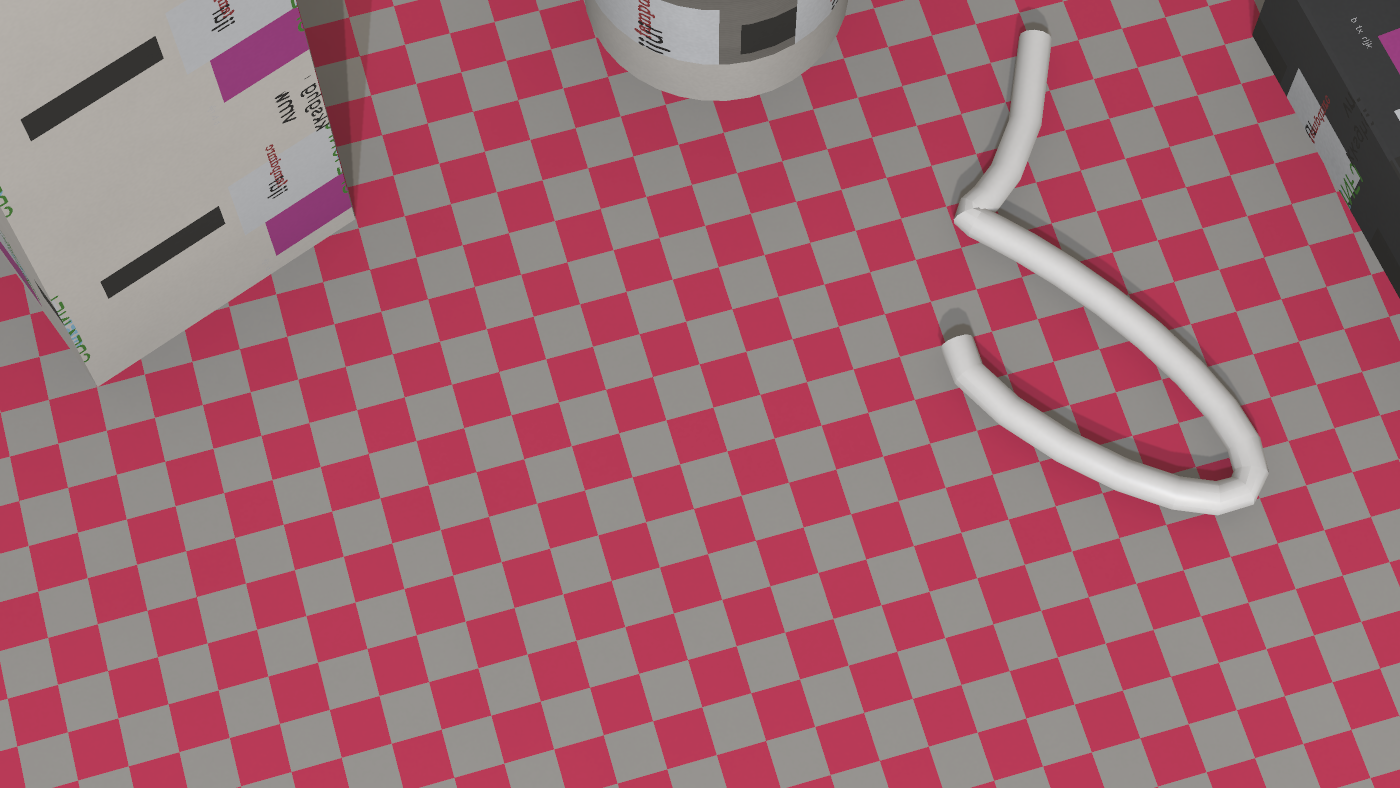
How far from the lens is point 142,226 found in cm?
48.7

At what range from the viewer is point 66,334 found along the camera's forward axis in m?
0.509

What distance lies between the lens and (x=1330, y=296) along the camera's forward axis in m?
0.532

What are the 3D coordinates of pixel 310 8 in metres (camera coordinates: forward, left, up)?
(0.557, 0.080, 0.079)

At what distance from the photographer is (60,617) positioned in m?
0.507

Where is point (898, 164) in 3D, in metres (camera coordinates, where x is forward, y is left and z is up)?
(0.543, -0.040, 0.046)

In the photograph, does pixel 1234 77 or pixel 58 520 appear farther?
pixel 1234 77

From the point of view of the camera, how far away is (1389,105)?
0.516 m

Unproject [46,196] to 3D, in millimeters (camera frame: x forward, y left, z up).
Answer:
(458, 110, 33)

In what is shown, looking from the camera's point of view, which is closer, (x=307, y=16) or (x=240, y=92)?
(x=240, y=92)

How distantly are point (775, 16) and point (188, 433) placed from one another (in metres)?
0.138

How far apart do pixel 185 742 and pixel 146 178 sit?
4.11 inches

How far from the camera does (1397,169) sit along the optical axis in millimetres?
511

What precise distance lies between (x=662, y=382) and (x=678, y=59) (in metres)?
0.064

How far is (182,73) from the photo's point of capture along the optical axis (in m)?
0.455

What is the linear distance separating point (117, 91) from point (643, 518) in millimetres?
131

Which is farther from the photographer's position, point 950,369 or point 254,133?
point 950,369

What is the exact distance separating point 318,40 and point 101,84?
4.55 inches

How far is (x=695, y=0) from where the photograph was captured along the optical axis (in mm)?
513

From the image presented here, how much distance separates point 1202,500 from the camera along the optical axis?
0.509 m

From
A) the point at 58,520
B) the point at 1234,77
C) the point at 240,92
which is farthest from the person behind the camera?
the point at 1234,77

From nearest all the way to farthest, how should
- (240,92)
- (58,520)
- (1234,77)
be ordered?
(240,92) → (58,520) → (1234,77)
